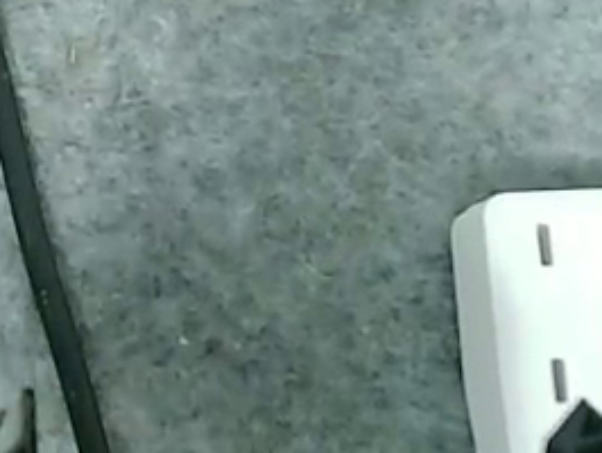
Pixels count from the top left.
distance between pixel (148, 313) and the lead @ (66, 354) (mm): 17
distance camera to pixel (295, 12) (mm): 191
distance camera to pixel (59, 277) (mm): 174
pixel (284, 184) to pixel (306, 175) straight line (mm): 4
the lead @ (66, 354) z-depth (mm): 171
